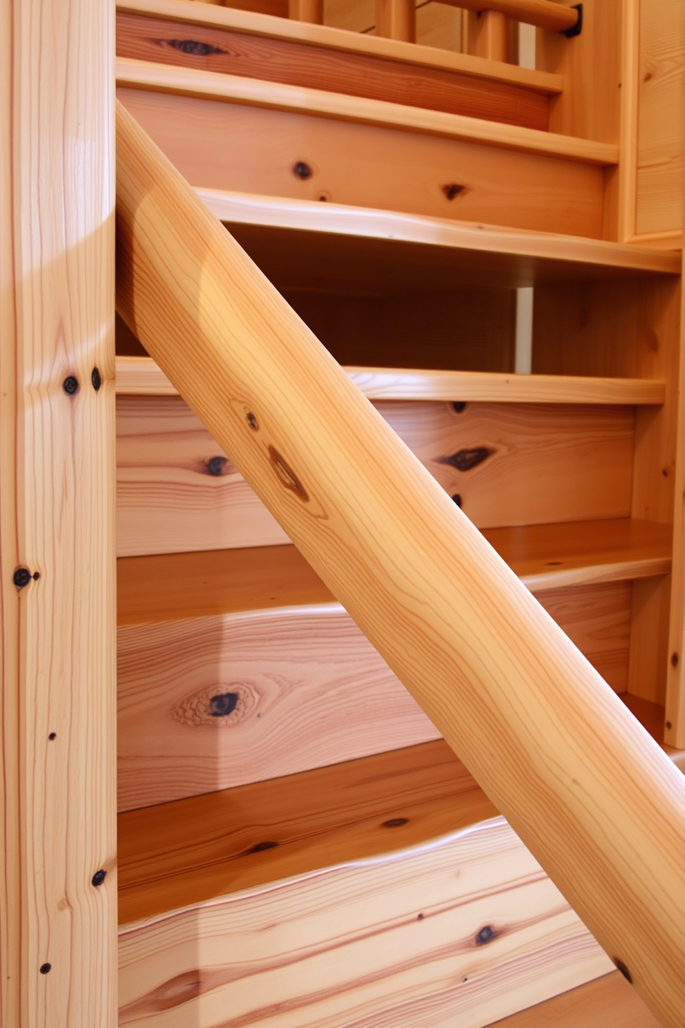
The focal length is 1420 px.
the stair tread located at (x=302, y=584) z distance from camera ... 67.8 inches
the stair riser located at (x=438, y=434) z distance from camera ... 77.5 inches
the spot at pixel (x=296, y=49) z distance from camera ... 78.6 inches
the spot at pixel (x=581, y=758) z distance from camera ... 40.6 inches
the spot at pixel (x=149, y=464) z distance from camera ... 68.3 inches
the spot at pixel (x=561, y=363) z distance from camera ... 94.7 inches
